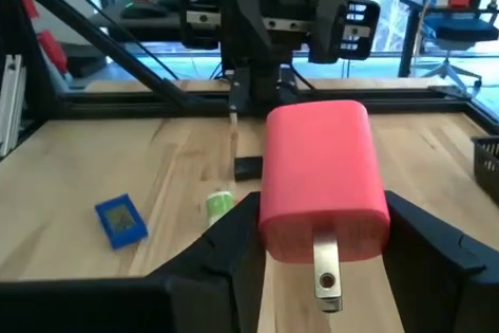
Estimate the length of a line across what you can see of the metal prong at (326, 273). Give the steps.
Real span ≈ 1.9 cm
Edges: (323, 234), (330, 312)
Span in pixels = sqrt((330 - 323)^2 + (312 - 234)^2) = 78 px
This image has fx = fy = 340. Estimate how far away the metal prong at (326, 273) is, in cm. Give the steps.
Depth = focal length * real span / span in pixels = 340 * 1.9 / 78 = 8.3 cm
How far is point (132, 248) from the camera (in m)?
0.330
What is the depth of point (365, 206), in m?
0.080
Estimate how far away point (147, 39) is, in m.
0.933
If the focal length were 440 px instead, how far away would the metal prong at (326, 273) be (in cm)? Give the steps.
Depth = focal length * real span / span in pixels = 440 * 1.9 / 78 = 10.7 cm
